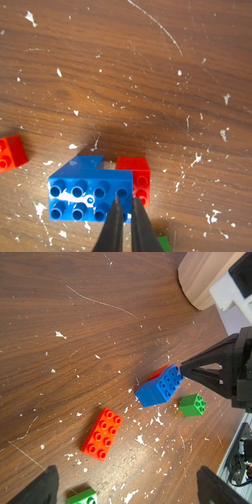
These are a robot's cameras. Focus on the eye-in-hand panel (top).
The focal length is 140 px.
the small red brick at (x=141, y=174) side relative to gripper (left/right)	right
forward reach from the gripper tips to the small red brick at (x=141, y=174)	2.9 cm
